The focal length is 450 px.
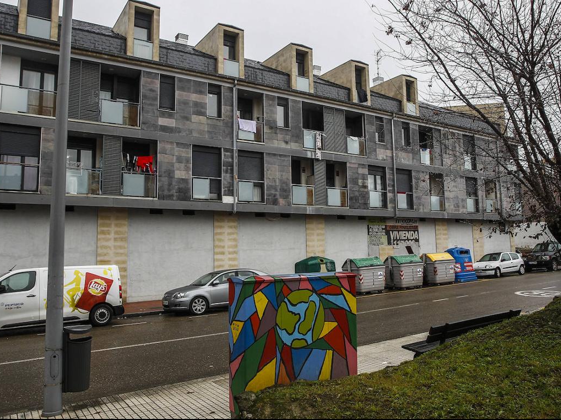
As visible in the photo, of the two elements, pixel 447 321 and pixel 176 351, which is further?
pixel 447 321

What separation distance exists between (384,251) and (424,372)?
20193mm

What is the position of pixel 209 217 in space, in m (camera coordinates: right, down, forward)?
(-3.15, 0.33, 19.85)

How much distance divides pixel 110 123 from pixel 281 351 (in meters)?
14.8

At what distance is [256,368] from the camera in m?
5.20

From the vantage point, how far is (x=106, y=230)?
17.4 meters

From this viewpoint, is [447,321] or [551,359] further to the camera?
[447,321]

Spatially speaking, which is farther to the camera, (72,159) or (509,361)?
(72,159)

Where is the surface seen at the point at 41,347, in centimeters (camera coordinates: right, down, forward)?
(-526, 303, 988)

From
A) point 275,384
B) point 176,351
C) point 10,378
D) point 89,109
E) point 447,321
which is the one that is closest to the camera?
point 275,384

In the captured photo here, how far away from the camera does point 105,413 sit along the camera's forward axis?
542 centimetres

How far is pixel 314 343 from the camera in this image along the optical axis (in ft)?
18.6

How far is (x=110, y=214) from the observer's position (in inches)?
690

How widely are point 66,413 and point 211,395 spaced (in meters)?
1.79

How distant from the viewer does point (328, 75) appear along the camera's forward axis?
28.2 meters

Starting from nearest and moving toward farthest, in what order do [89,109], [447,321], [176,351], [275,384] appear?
[275,384]
[176,351]
[447,321]
[89,109]

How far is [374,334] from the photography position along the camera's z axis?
10.5 meters

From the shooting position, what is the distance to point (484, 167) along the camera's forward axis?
26.3ft

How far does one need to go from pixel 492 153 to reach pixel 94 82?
49.8 ft

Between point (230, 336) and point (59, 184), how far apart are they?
9.46 ft

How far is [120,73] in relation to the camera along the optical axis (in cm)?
1893

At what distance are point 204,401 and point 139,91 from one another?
1548cm

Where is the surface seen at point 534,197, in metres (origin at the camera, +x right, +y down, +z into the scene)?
(4.27, -0.21, 7.49)
